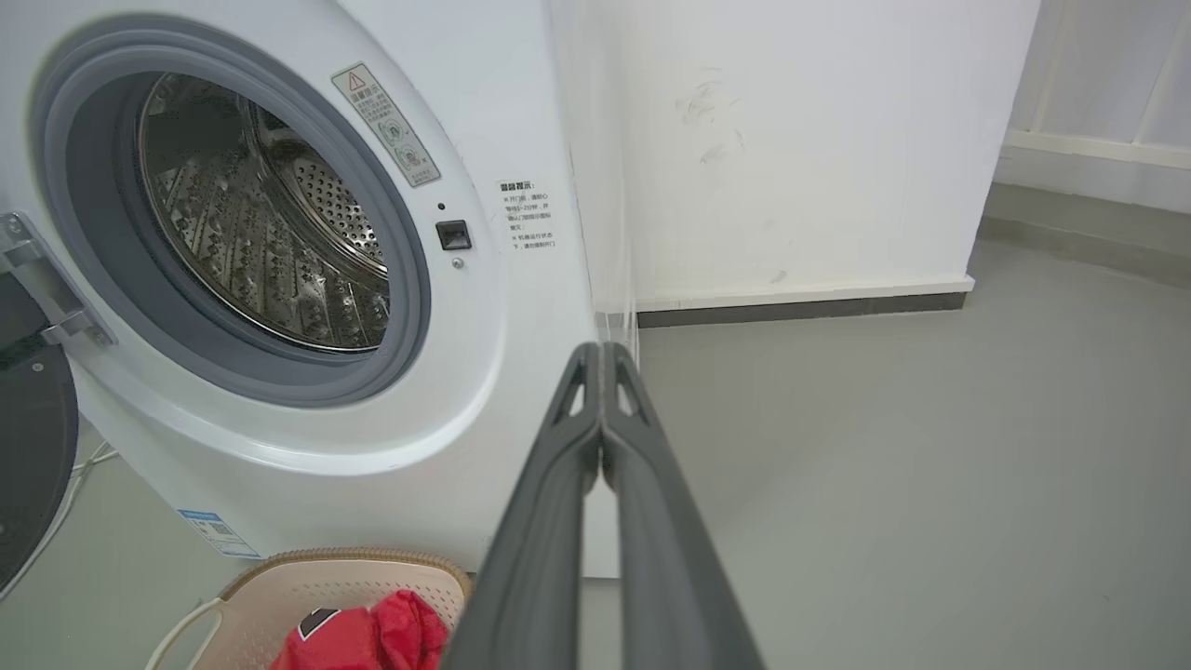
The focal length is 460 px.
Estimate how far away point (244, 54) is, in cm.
28.6
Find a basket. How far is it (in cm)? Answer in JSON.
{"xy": [279, 582], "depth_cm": 51.4}
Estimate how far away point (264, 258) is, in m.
0.705
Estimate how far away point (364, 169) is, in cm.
32.0
